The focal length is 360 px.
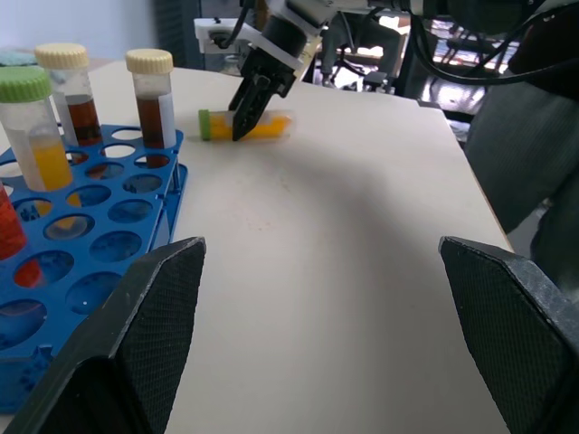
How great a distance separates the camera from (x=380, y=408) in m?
0.181

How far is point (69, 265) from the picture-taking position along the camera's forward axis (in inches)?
7.76

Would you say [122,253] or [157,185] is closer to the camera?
[122,253]

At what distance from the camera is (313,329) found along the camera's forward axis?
8.63 inches

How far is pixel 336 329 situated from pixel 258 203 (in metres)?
0.148

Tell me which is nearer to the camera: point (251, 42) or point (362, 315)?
point (362, 315)

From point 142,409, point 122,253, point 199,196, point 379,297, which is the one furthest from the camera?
point 199,196

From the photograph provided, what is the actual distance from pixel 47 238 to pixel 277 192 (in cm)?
19.6

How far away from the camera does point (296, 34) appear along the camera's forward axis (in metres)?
0.376

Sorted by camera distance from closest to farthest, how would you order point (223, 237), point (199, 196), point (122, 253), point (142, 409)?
point (142, 409) → point (122, 253) → point (223, 237) → point (199, 196)

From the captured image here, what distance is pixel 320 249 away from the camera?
0.929ft

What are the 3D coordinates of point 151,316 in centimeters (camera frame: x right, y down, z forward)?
(-2.6, 1.9, 6.7)

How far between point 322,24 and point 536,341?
1.265ft

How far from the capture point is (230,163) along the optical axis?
1.267 ft

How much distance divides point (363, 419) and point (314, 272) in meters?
0.106

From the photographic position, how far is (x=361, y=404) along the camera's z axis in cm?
18.2

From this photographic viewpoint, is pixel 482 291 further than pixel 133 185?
No

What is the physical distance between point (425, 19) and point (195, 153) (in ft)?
0.862

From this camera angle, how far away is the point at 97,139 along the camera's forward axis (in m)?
0.306

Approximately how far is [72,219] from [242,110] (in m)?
0.238

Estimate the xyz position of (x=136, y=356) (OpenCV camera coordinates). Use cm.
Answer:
(-2.6, 2.4, 6.1)

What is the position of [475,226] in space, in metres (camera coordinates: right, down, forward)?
(0.175, 0.008, 0.332)

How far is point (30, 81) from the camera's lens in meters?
0.205
